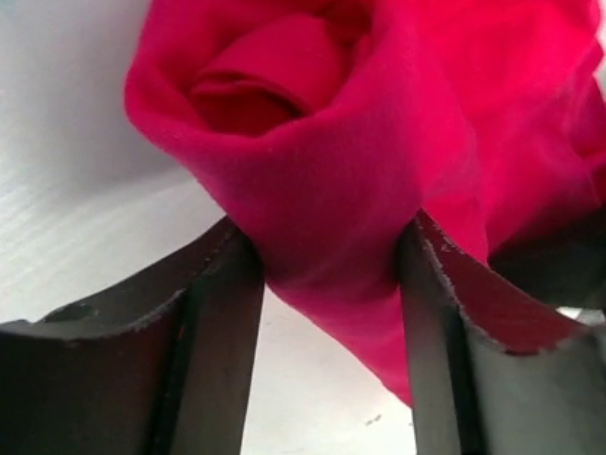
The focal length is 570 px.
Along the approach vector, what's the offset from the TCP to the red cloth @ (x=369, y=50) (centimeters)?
2.0 centimeters
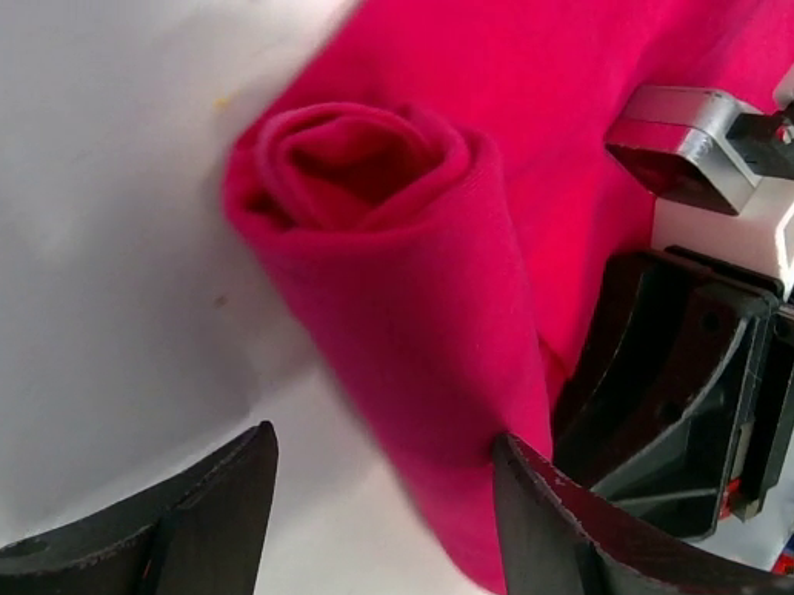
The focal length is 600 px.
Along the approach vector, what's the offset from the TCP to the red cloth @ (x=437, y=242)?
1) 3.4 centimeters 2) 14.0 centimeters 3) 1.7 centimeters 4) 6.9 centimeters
3
